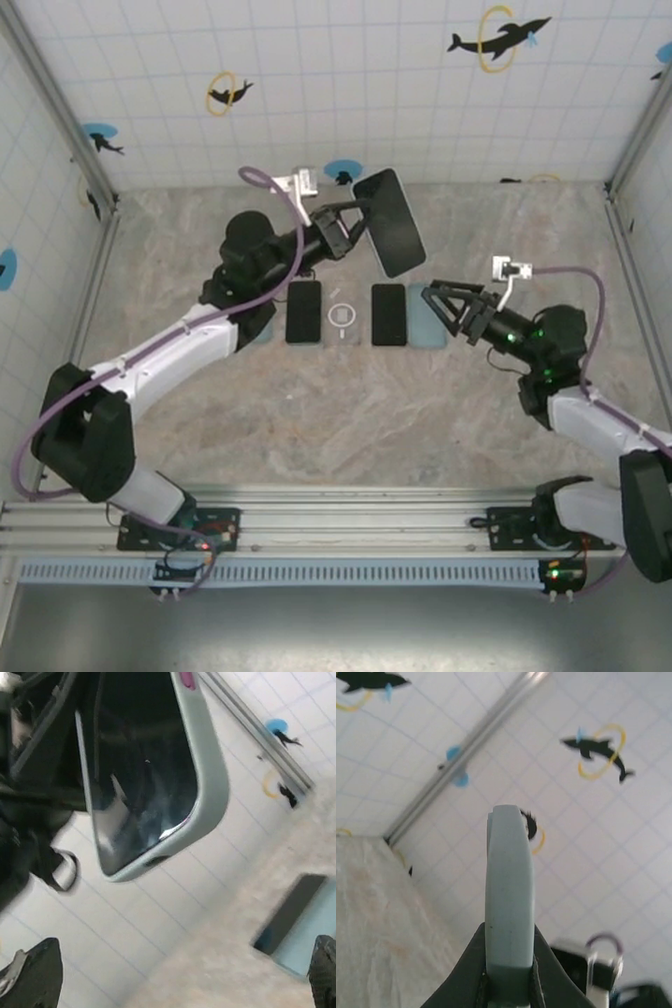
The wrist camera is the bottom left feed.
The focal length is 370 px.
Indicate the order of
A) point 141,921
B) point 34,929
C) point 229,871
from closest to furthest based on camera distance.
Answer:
point 34,929
point 141,921
point 229,871

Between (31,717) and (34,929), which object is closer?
(31,717)

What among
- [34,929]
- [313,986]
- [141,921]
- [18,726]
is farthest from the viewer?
[141,921]

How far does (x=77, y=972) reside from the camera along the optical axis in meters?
0.788

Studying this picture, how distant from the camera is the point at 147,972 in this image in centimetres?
82.7

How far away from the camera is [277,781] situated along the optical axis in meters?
0.908

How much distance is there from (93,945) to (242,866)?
1.269 ft

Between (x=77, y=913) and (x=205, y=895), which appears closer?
(x=77, y=913)

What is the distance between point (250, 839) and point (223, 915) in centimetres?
24.7

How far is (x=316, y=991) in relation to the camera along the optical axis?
0.092 m

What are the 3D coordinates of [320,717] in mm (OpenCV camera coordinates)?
(304, -244, 707)

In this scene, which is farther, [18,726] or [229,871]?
[229,871]

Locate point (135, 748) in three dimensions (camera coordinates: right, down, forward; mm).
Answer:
(-12, -32, 129)

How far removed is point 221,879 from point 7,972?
813 millimetres

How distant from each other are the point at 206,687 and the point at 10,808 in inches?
28.71

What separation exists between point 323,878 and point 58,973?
0.510 metres

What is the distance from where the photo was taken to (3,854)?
0.269 meters

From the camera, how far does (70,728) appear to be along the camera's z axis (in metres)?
0.183

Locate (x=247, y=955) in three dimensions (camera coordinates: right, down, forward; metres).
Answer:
(0.121, 0.174, 0.559)

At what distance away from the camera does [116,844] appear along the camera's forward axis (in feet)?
0.453

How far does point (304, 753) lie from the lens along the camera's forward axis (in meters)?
0.831

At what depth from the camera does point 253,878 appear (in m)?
0.733

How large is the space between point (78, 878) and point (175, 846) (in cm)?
70.7
